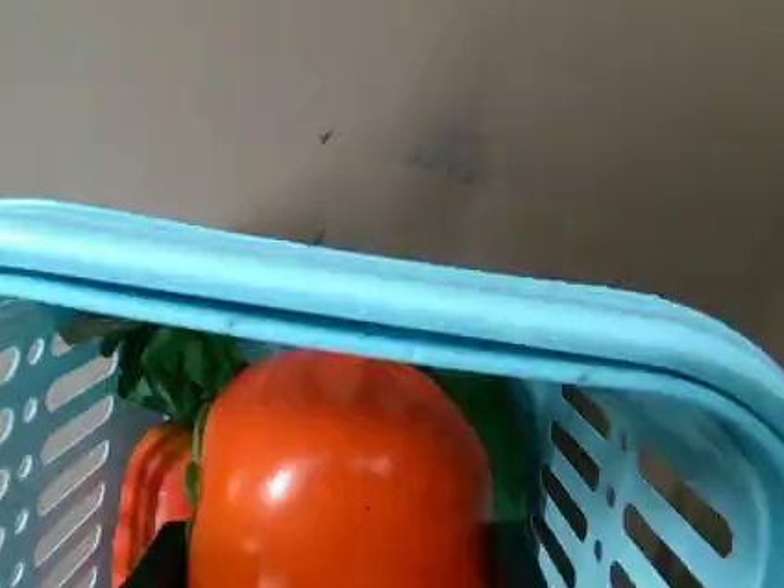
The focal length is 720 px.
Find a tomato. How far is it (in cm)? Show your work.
Location: (337, 555)
Edges: (193, 539), (485, 549)
Size in pixels = sqrt((485 - 193)^2 + (549 - 539)^2) = 292 px
True size: about 5.4 cm
Depth = focal length * true size / size in pixels = 720 * 5.4 / 292 = 13.3 cm
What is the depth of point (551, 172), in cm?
25.5
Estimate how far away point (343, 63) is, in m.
0.247
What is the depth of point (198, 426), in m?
0.221
